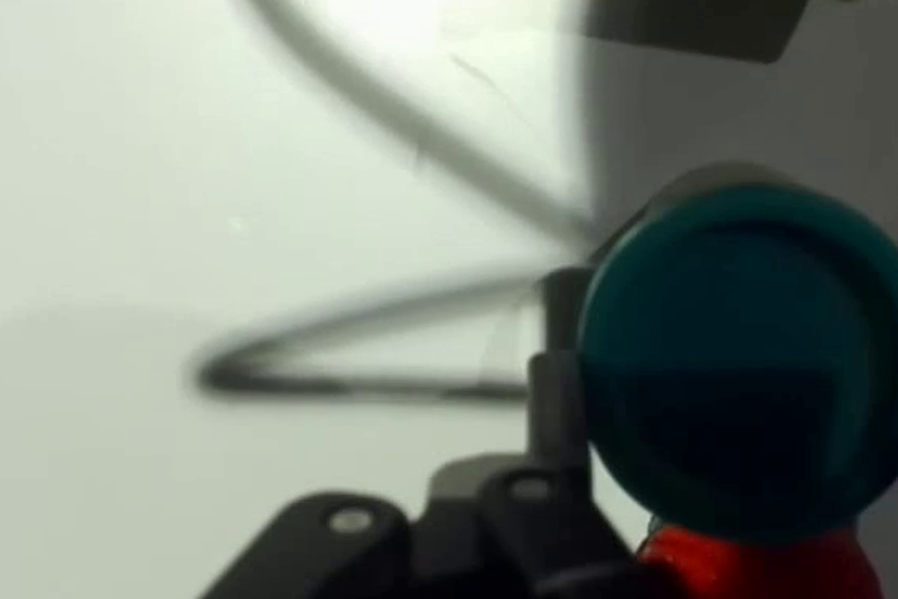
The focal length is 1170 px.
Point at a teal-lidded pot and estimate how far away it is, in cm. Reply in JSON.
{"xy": [757, 308], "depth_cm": 16.1}
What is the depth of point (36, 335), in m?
0.23
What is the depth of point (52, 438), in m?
0.24
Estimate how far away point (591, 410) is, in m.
0.16
